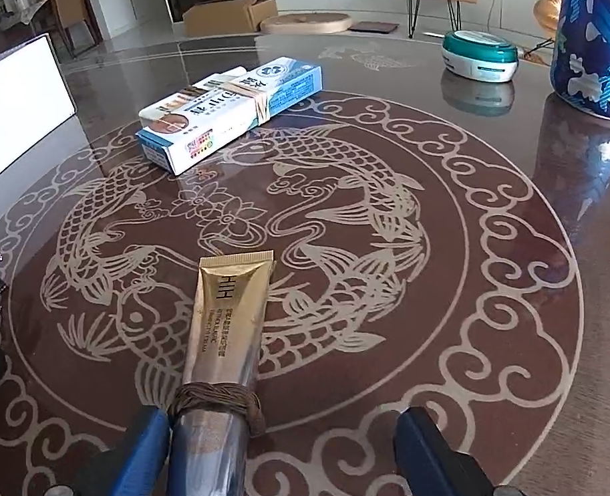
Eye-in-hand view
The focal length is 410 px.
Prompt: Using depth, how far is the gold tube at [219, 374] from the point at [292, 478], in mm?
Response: 40

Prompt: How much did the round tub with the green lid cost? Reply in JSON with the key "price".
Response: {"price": "can't tell from the photo"}

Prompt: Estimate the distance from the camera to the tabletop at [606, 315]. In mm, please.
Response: 141

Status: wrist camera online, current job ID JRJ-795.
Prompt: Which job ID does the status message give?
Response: The status message gives the job ID as JRJ-795.

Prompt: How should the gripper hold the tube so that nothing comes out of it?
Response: Grip it gently around its sides without squeezing hard, since a soft tube could push out its contents.

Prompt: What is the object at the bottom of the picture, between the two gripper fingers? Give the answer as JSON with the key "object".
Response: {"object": "a gold tube with a brown band around it"}

